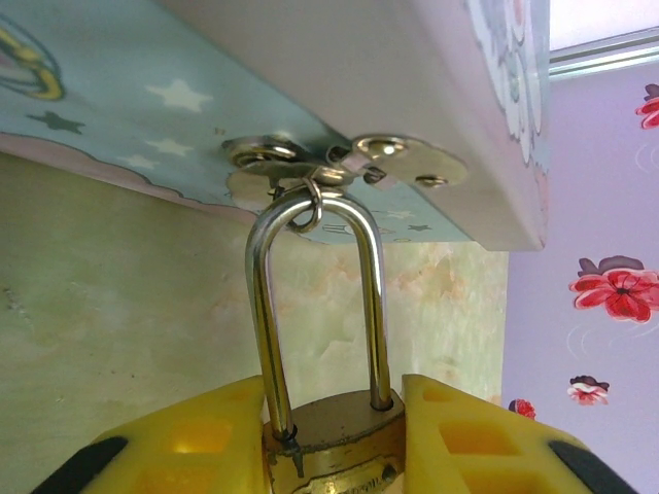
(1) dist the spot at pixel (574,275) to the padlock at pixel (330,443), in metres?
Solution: 0.597 metres
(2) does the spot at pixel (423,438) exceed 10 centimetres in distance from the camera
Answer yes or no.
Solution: no
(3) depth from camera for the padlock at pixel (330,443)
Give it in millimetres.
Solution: 73 millimetres
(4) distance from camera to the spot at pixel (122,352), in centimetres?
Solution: 8.8 centimetres
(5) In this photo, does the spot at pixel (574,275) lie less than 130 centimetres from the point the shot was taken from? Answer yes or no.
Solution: yes
